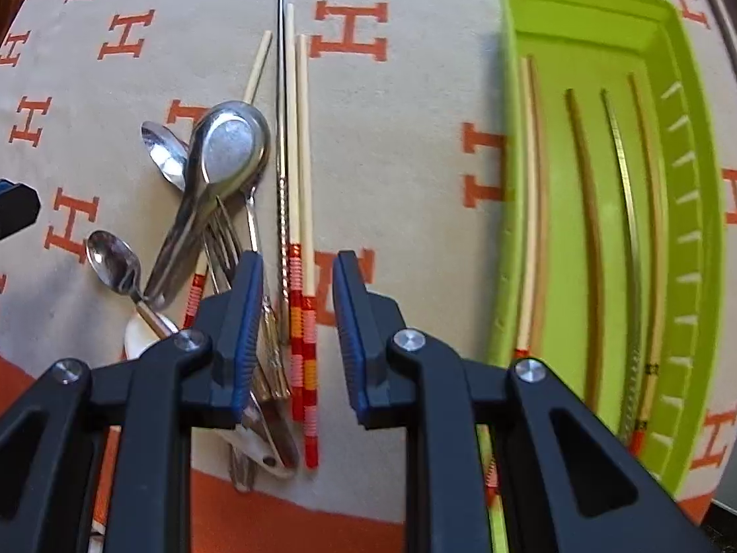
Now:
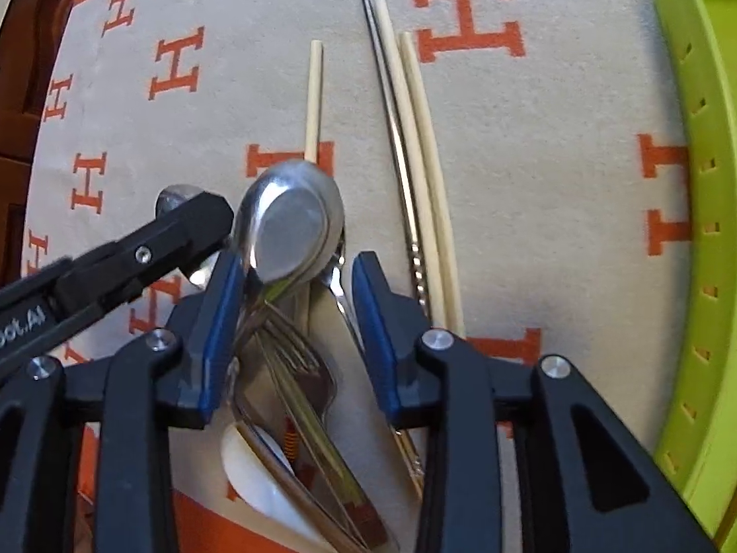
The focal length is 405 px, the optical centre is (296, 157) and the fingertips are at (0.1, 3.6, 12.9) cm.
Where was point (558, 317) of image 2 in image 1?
[387, 241]
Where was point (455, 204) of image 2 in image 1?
[315, 153]
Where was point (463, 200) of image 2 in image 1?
[321, 151]
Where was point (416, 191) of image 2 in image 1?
[289, 141]
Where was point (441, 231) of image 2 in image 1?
[302, 170]
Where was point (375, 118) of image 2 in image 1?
[269, 90]
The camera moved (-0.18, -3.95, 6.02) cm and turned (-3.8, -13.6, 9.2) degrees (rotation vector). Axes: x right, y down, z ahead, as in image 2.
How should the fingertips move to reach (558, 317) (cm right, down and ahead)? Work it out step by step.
Same point in image 1: (387, 241)
Lens distortion: too large to triangulate
Depth by eye: about 11.4 cm
Right of the camera: about 9.4 cm
Down from the camera: about 5.7 cm
From the fingertips = (right, down, depth) - fingertips = (9.4, 5.7, 11.4) - (0.1, 3.6, 12.9) = (9.3, 2.1, -1.5) cm
Is that point where the fingertips would close? no
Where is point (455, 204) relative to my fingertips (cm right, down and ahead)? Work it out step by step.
Same point in image 1: (315, 153)
Lens distortion: small
Corrected for the turn = (315, 153) rotated by (3.8, 13.6, -9.2) degrees = (411, 114)
Parallax in y = 114 - 204 = -90 px
Pixels from centre = 114 - 157 = -43 px
Depth = (focal length * move down - pixels from centre * move ahead) / parallax = (405 * (-3.95) - (-43) * 6.02) / (-90) = (-1599.75 - (-258.86)) / (-90) = -1340.89 / (-90) = 14.9 cm
Right of the camera: about 6.2 cm
Down from the camera: about 1.9 cm
From the fingertips = (right, down, depth) - fingertips = (6.2, 1.9, 14.9) - (0.1, 3.6, 12.9) = (6.1, -1.7, 2.0) cm
Is that point where the fingertips would close? no
